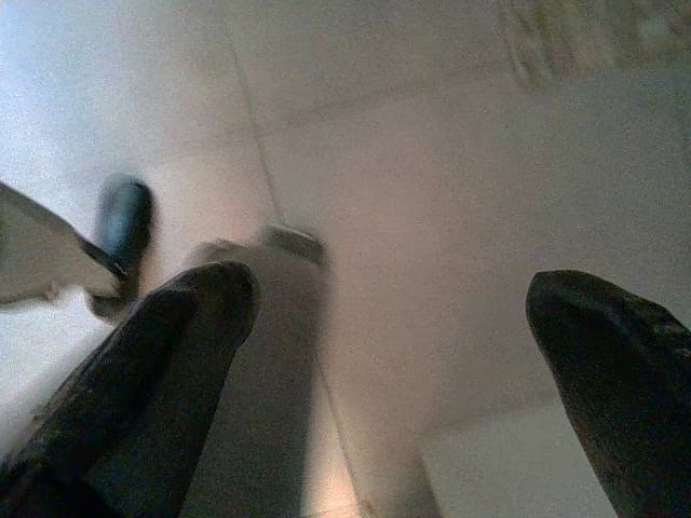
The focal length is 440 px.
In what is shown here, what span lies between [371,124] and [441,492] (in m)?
0.473

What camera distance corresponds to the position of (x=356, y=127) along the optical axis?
1.916 feet

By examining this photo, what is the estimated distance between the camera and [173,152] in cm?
58.2

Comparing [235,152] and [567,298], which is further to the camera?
[235,152]

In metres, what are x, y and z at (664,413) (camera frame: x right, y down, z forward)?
(0.046, 0.023, 0.063)

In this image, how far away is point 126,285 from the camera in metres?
0.579

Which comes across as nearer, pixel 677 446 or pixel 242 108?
pixel 677 446

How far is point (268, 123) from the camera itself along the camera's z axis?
0.580 meters

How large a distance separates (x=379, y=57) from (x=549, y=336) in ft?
1.816

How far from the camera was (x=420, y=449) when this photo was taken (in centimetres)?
63.7

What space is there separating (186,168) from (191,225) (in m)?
0.076

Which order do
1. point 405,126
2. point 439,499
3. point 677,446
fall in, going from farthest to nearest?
point 405,126, point 439,499, point 677,446

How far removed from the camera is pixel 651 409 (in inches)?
2.56

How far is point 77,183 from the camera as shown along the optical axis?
0.583 meters

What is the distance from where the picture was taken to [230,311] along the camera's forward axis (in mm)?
93

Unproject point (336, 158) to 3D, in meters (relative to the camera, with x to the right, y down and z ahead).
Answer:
(-0.013, -0.128, 0.588)

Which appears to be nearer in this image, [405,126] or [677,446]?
[677,446]

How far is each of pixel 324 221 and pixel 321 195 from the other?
1.40 inches

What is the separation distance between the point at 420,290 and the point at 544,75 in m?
0.340

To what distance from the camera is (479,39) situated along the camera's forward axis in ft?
1.902

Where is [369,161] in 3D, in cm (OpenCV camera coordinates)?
(3.2, -12.5, 59.0)

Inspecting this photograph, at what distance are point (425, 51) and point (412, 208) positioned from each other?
0.686 feet

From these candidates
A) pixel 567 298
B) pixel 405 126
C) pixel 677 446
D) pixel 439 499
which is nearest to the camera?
pixel 677 446
